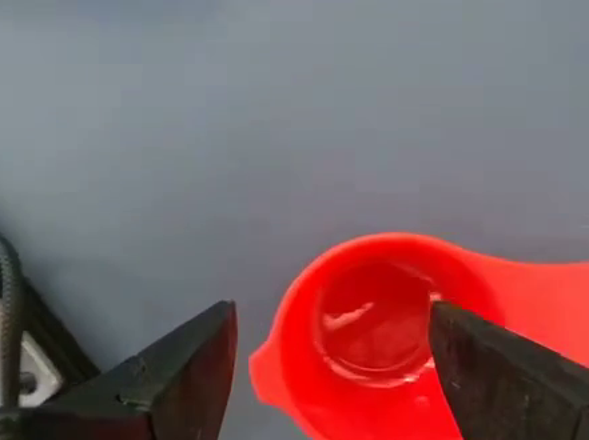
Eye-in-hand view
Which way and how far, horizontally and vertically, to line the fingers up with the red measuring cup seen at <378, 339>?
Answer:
Just 1.0 inches to the right and 1.8 inches down.
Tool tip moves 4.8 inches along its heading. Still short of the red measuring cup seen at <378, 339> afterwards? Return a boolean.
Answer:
false
